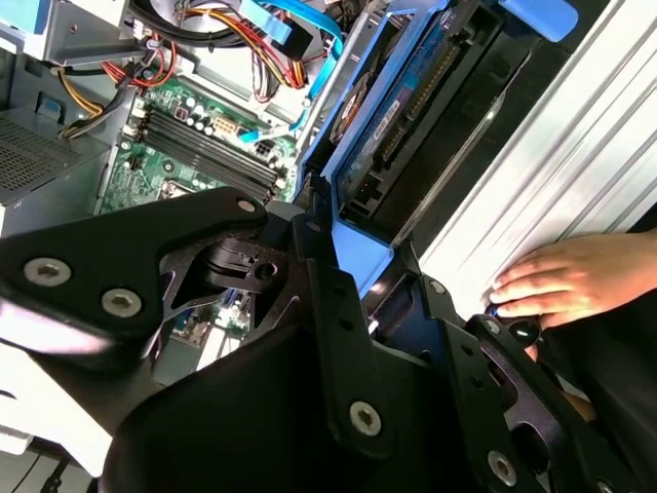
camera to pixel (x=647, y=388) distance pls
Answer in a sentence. The camera sees pixel (x=647, y=388) at a depth of 503 mm.
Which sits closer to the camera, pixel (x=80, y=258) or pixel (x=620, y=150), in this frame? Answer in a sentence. Between pixel (x=80, y=258) and pixel (x=620, y=150), the one closer to the camera is pixel (x=80, y=258).
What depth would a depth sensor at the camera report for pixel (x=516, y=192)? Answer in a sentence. The distance from the camera to pixel (x=516, y=192) comes out to 427 mm.
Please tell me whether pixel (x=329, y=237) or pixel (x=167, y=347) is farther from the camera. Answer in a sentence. Looking at pixel (x=329, y=237) and pixel (x=167, y=347), the one further back is pixel (x=167, y=347).
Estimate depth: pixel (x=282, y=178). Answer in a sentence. The distance from the camera to pixel (x=282, y=178) is 394 mm.
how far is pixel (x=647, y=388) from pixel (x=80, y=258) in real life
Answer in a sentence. Pixel (x=80, y=258) and pixel (x=647, y=388) are 646 mm apart.
